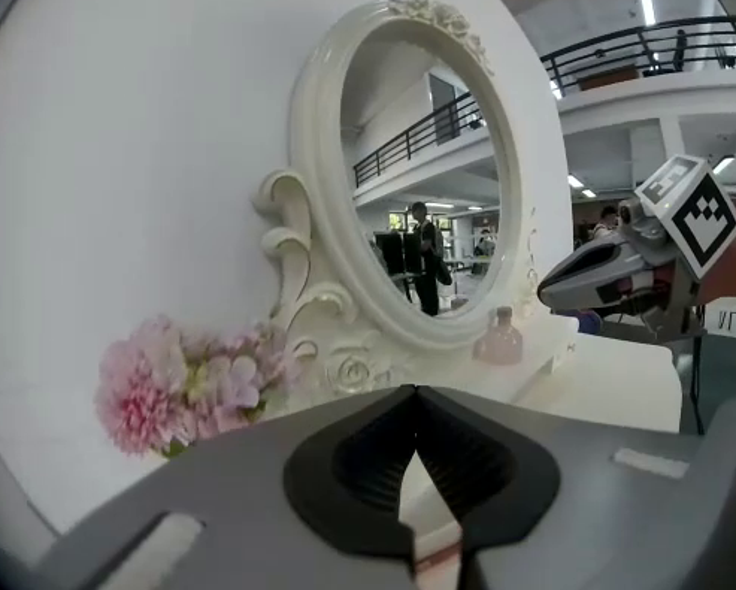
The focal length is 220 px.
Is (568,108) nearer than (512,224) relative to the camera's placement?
No

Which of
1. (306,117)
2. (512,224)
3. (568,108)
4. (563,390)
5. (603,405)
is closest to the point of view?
(306,117)

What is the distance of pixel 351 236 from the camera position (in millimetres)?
237

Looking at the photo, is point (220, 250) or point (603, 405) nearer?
point (220, 250)

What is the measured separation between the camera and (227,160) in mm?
194

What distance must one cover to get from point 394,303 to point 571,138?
140.98 inches

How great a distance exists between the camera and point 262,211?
0.21 m

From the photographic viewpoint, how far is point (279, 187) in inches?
8.02

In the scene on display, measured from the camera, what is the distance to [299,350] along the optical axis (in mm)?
234

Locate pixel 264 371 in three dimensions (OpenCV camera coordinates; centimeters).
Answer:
(-8.5, 6.2, 17.9)

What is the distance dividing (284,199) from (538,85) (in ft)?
3.76

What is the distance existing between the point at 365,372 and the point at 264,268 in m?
0.15

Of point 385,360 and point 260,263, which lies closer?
point 260,263

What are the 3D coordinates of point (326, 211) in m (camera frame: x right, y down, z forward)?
(-0.044, -0.083, 0.221)

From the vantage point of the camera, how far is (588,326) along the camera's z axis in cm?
72.8

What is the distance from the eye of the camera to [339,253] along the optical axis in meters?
0.23

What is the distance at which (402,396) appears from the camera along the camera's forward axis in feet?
0.32

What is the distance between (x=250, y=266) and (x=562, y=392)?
1.910ft

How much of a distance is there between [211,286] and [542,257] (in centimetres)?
75.7

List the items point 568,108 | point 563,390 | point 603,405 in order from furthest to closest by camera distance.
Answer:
point 568,108 → point 563,390 → point 603,405

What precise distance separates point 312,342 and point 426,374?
18.9 cm

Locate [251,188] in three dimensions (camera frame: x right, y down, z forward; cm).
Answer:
(-12.0, -10.3, 20.8)

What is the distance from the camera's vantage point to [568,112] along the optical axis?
1.57 metres
